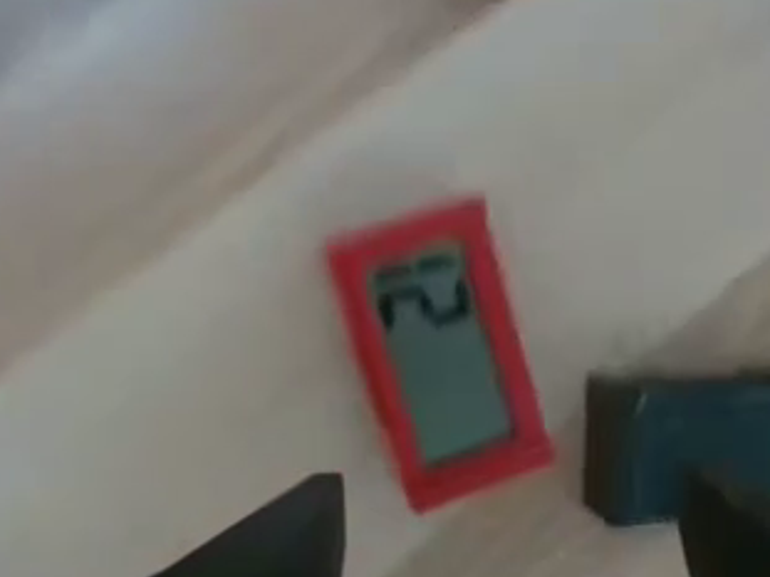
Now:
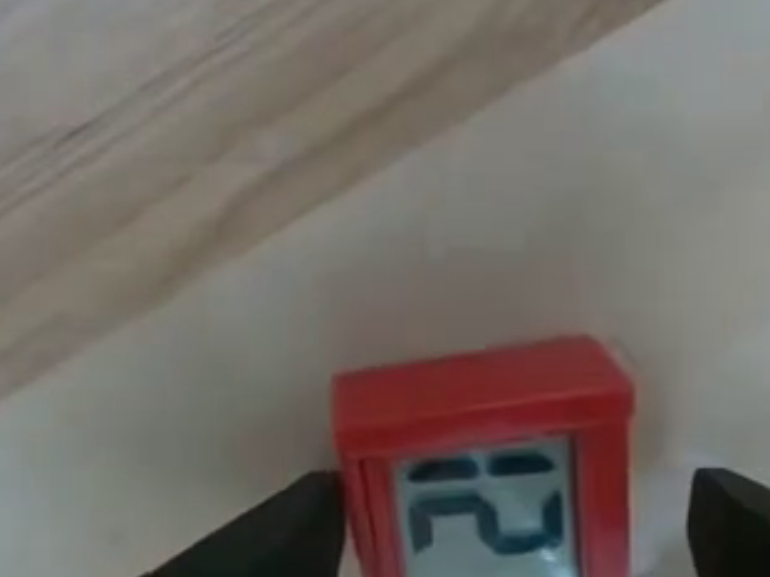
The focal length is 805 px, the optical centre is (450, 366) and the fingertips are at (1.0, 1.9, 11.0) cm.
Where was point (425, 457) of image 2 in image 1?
[380, 263]
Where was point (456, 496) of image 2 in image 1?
[403, 291]
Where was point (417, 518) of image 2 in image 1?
[383, 308]
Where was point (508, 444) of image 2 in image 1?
[427, 251]
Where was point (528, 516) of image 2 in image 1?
[446, 294]
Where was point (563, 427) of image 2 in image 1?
[455, 233]
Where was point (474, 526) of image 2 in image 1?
[418, 308]
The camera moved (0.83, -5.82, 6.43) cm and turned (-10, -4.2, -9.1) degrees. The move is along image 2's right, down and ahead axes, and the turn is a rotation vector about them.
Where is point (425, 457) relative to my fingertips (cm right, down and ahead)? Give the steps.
In image 1: (380, 263)
Lens distortion: small
Without the rotation = (380, 263) rotated by (10, 4.2, 9.1) degrees = (467, 111)
Disparity in y = 111 - 457 = -346 px
Pixels from centre = 111 - 366 = -255 px
Depth = (focal length * move down - pixels from centre * move ahead) / disparity = (805 * (-5.82) - (-255) * 6.43) / (-346) = (-4685.1 - (-1639.65)) / (-346) = -3045.45 / (-346) = 8.8 cm
Right of the camera = (x - centre x) * depth / focal length = (425 - 450) * 8.8 / 805 = -0.3 cm
Down from the camera = (y - centre y) * depth / focal length = (457 - 366) * 8.8 / 805 = 1.0 cm
From the fingertips = (right, down, depth) - fingertips = (-0.3, 1.0, 8.8) - (1.0, 1.9, 11.0) = (-1.3, -0.9, -2.2) cm
Would closing now pinch that exact spot? maybe
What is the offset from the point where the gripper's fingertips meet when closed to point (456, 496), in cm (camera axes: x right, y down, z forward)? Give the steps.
In image 1: (403, 291)
Lens distortion: small
Without the rotation = (403, 291) rotated by (10, 4.2, 9.1) degrees = (486, 144)
Disparity in y = 144 - 496 = -352 px
Pixels from centre = 144 - 366 = -222 px
Depth = (focal length * move down - pixels from centre * move ahead) / disparity = (805 * (-5.82) - (-222) * 6.43) / (-352) = (-4685.1 - (-1427.46)) / (-352) = -3257.64 / (-352) = 9.3 cm
Right of the camera = (x - centre x) * depth / focal length = (456 - 450) * 9.3 / 805 = 0.1 cm
Down from the camera = (y - centre y) * depth / focal length = (496 - 366) * 9.3 / 805 = 1.5 cm
From the fingertips = (right, down, depth) - fingertips = (0.1, 1.5, 9.3) - (1.0, 1.9, 11.0) = (-0.9, -0.4, -1.7) cm
Would closing now pinch that exact spot? yes
